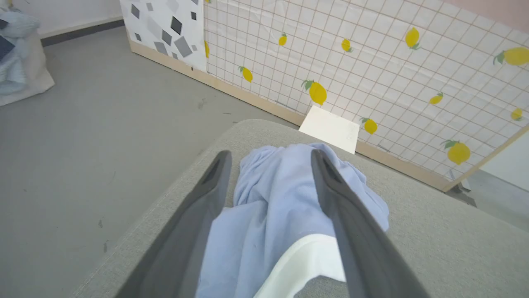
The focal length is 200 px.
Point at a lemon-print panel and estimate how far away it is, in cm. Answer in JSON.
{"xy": [372, 62], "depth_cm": 70.4}
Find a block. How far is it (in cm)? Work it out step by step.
Location: (331, 128)
Endpoints: (305, 117), (357, 139)
Size in the image = √((357 - 305)² + (139 - 117)²) = 56 px
True size ≈ 22.1 cm
Distance from the camera = focal length × true size / size in the image = 200 × 22.1 / 56 = 78.9 cm
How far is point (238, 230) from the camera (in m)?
0.20
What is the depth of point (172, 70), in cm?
117.3
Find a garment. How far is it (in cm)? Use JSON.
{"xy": [272, 199], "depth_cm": 20.7}
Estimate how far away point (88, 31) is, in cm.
128.9
